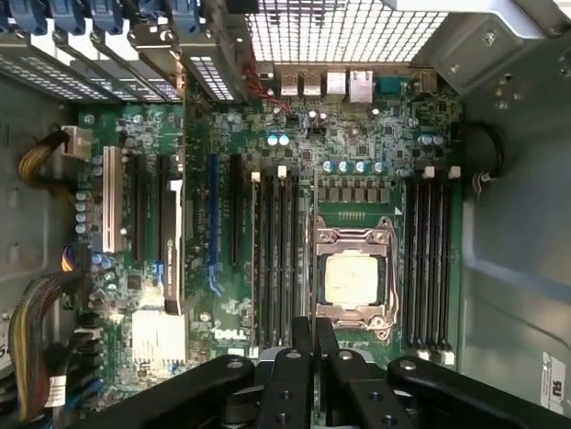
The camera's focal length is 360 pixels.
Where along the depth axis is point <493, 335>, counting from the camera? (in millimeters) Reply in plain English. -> Point <493, 335> has a depth from the camera of 249 mm.
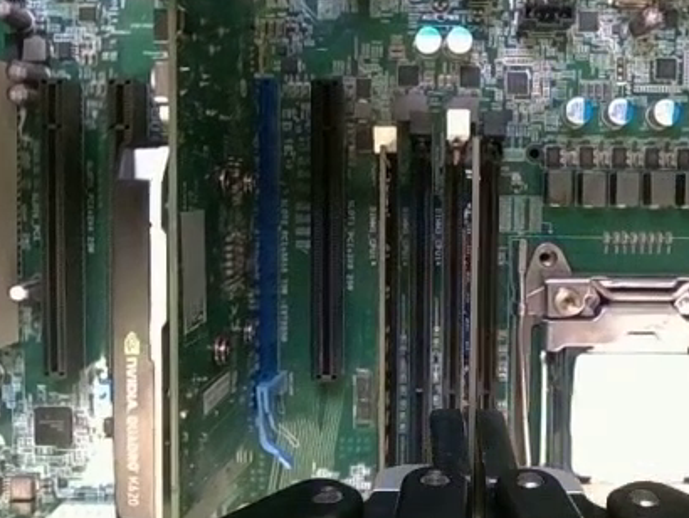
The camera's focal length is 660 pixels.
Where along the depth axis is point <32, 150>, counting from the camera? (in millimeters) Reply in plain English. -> Point <32, 150> has a depth from the camera of 213 mm.
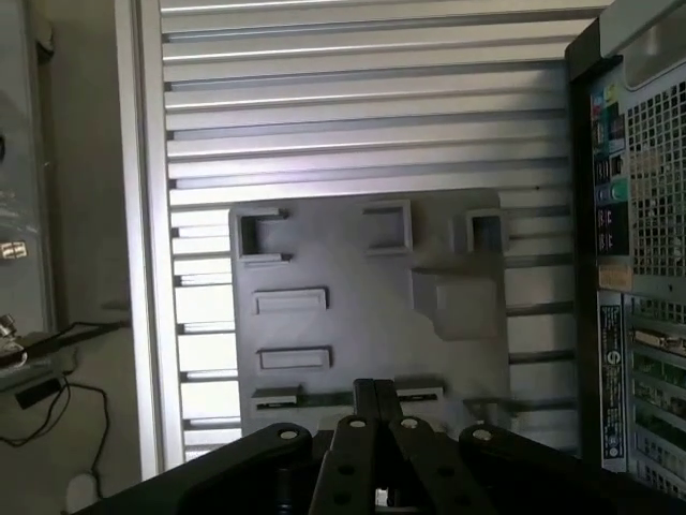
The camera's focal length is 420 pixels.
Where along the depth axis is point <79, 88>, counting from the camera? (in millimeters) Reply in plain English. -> Point <79, 88> has a depth from the camera of 1193 mm.
